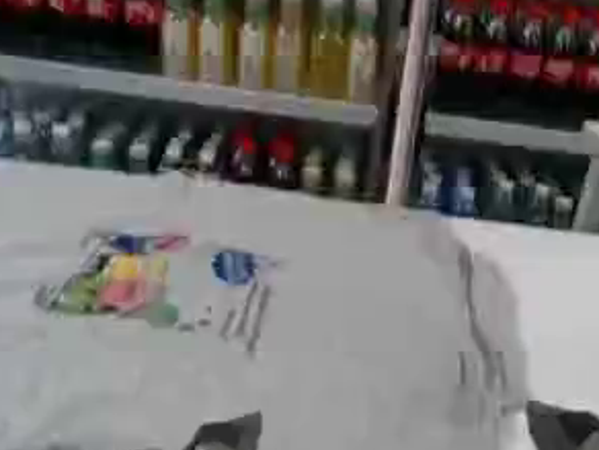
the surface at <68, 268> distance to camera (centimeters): 50
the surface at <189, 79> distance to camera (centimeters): 139
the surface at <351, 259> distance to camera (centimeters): 55
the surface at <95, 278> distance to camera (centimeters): 49
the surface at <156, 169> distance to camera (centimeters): 150
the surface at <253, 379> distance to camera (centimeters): 39
